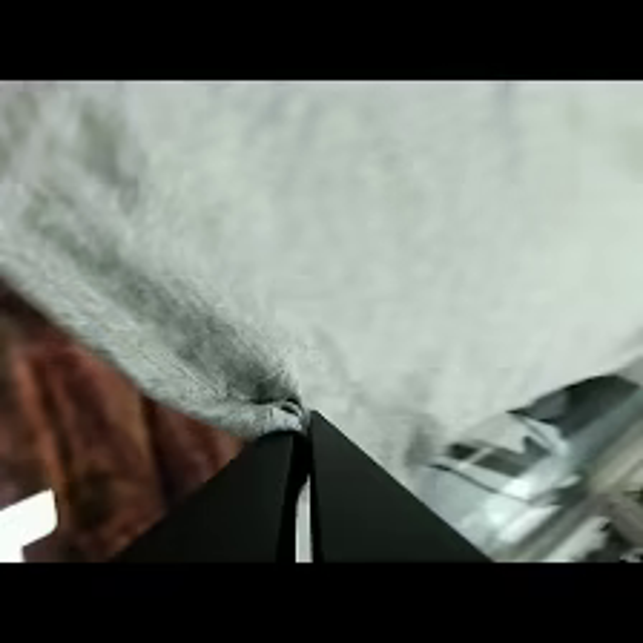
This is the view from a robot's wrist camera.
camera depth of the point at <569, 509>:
0.512 m.
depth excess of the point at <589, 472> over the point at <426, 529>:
0.395 m.
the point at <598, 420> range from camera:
0.484 m.
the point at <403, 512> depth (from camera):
0.124 m.
